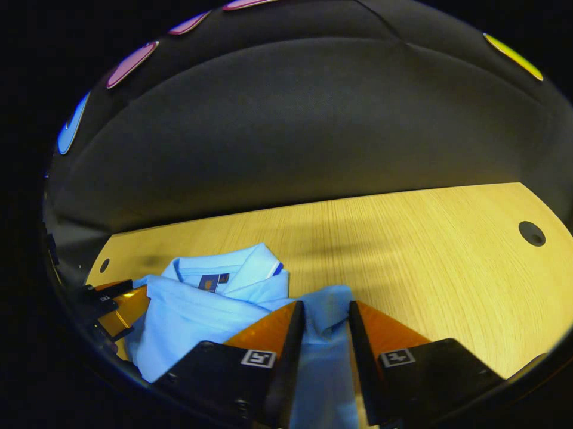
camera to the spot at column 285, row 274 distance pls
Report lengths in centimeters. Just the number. 17.7
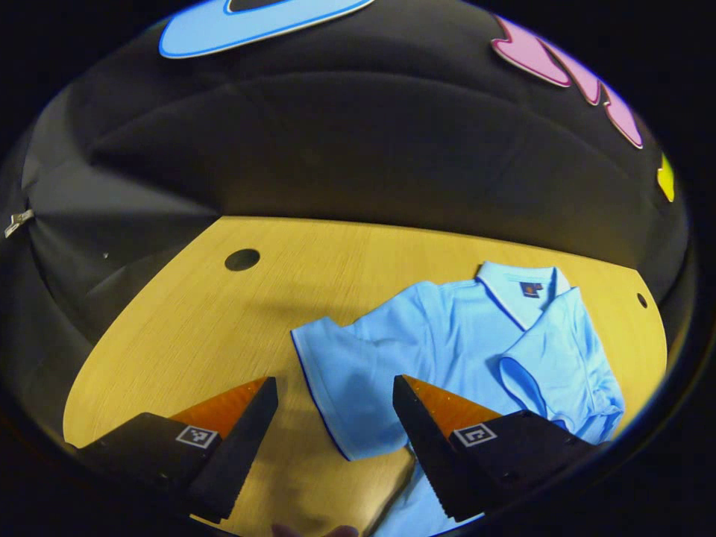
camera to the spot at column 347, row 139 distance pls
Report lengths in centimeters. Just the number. 25.3
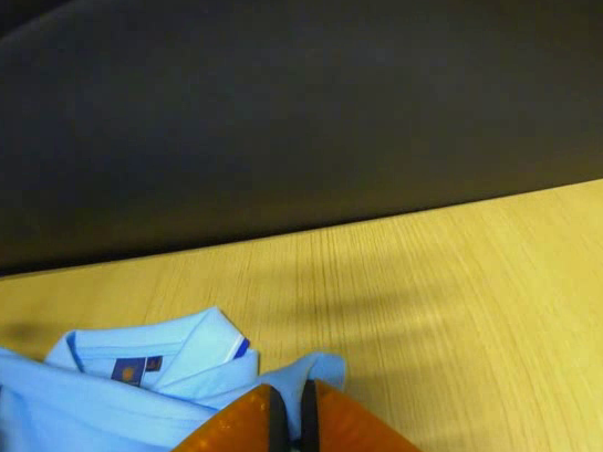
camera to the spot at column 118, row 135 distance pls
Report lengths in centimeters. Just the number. 20.0
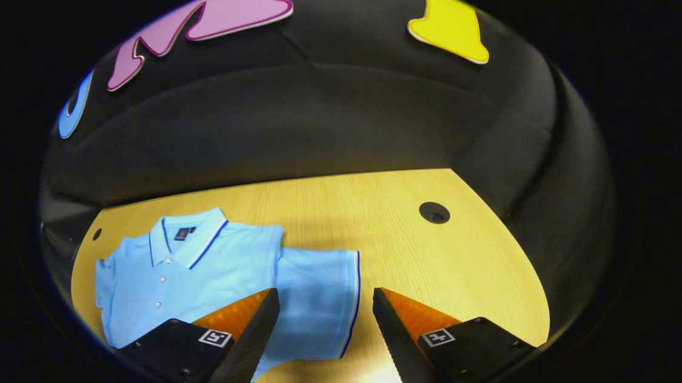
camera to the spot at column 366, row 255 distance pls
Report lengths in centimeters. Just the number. 22.0
